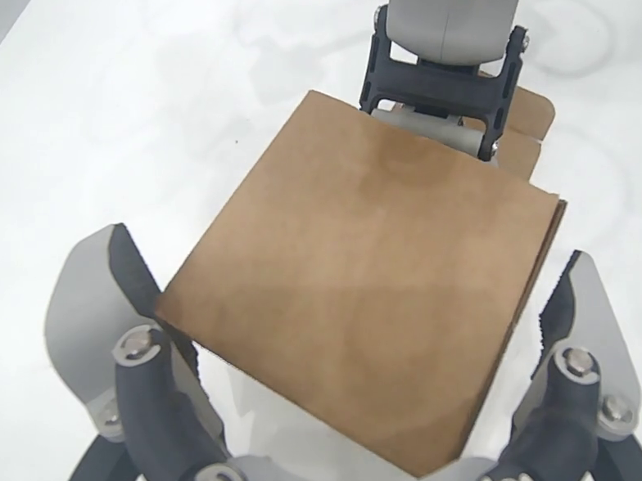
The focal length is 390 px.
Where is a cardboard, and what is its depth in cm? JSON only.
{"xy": [370, 265], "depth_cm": 9.8}
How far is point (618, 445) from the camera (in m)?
0.076
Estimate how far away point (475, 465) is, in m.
0.061
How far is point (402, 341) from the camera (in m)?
0.091
